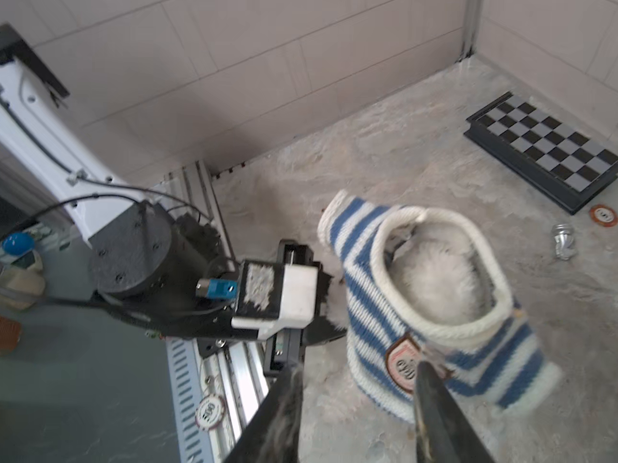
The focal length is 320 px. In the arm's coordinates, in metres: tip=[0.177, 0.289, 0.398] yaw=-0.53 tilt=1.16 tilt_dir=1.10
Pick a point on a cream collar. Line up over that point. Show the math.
Cream collar: pixel (495, 281)
Where the gripper would land: (390, 456)
Offset right in the picture ≈ 0.083 m
Offset up in the picture ≈ 0.070 m
Picture right, in the arm's axes = (cos(yaw), sin(yaw)) = (cos(-0.53), sin(-0.53)) = (0.863, -0.506)
Picture up, in the arm's axes = (-sin(yaw), cos(yaw)) = (0.506, 0.863)
Move = offset right × picture right + offset up × picture up = 0.083 × (0.863, -0.506) + 0.070 × (0.506, 0.863) = (0.107, 0.018) m
Goal = tip + move = (0.177, 0.289) + (0.107, 0.018) = (0.284, 0.307) m
Distance to move = √(0.107² + 0.018²) = 0.109 m
Lined up already (within 0.02 m)? 0.109 ≥ 0.02, so no
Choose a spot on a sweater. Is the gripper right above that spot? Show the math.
Sweater: pixel (366, 301)
Where the gripper would land: (390, 456)
Offset right in the picture ≈ -0.002 m
Offset up in the picture ≈ 0.063 m
Picture right, in the arm's axes = (cos(yaw), sin(yaw)) = (cos(-0.53), sin(-0.53)) = (0.863, -0.506)
Picture up, in the arm's axes = (-sin(yaw), cos(yaw)) = (0.506, 0.863)
Move = offset right × picture right + offset up × picture up = -0.002 × (0.863, -0.506) + 0.063 × (0.506, 0.863) = (0.030, 0.055) m
Goal = tip + move = (0.177, 0.289) + (0.030, 0.055) = (0.207, 0.344) m
Distance to move = √(0.030² + 0.055²) = 0.063 m
Lined up (within 0.02 m)? 0.063 ≥ 0.02, so no
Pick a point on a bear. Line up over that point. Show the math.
Bear: pixel (435, 281)
Where the gripper would land: (390, 456)
Offset right in the picture ≈ 0.045 m
Offset up in the picture ≈ 0.074 m
Picture right, in the arm's axes = (cos(yaw), sin(yaw)) = (cos(-0.53), sin(-0.53)) = (0.863, -0.506)
Picture up, in the arm's axes = (-sin(yaw), cos(yaw)) = (0.506, 0.863)
Move = offset right × picture right + offset up × picture up = 0.045 × (0.863, -0.506) + 0.074 × (0.506, 0.863) = (0.076, 0.041) m
Goal = tip + move = (0.177, 0.289) + (0.076, 0.041) = (0.253, 0.330) m
Distance to move = √(0.076² + 0.041²) = 0.086 m
Lined up already (within 0.02 m)? 0.086 ≥ 0.02, so no
